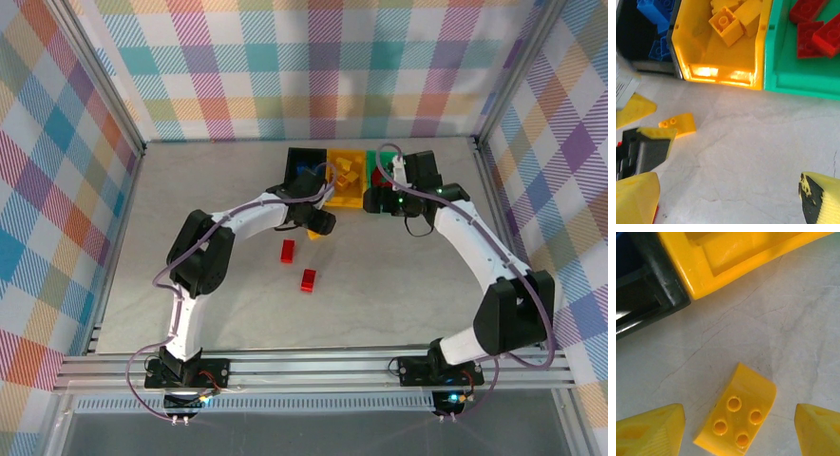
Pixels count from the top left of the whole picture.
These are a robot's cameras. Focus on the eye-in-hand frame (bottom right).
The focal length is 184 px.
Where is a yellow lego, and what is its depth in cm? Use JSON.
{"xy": [736, 416], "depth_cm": 11.3}
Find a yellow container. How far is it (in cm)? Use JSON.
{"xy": [732, 255], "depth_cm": 9.9}
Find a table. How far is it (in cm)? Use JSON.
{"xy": [815, 325], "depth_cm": 14.5}
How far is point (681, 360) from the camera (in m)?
0.13
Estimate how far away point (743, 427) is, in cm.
11.3
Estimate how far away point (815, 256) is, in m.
0.15
